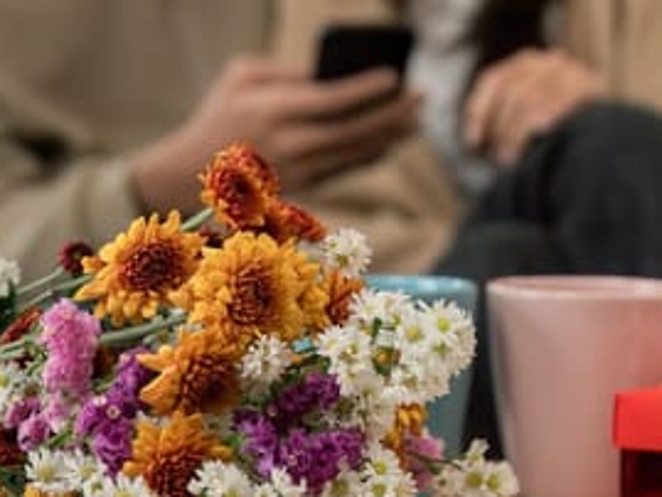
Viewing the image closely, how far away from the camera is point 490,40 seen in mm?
1864

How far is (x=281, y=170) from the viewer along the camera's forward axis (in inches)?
66.7

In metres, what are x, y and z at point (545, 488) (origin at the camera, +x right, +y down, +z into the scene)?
(0.11, 0.13, 1.04)

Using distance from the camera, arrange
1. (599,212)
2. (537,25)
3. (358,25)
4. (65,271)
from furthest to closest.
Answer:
(537,25)
(358,25)
(599,212)
(65,271)

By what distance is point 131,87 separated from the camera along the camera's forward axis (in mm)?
2028

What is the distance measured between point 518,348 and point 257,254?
1.16 feet

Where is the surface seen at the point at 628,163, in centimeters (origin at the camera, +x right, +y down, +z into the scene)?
(20, -6, 135)

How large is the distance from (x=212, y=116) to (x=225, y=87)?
3 cm

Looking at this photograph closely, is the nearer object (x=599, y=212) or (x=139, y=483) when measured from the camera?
(x=139, y=483)

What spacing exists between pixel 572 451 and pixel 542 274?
0.33 metres

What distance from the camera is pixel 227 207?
0.74m

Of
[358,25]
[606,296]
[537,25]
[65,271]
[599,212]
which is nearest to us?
[65,271]

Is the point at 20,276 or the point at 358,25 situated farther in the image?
the point at 358,25

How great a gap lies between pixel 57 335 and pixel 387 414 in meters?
0.13

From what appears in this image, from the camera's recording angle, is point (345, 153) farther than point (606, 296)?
Yes

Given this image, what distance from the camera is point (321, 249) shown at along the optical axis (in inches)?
31.0

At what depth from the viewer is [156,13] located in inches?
80.2

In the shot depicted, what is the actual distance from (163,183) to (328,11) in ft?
1.04

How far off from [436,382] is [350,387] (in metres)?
0.03

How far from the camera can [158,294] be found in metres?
0.73

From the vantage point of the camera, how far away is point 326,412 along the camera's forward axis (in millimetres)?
743

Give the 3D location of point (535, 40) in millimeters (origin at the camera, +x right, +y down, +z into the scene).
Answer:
(193, -197, 1877)

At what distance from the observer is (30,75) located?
1985 mm
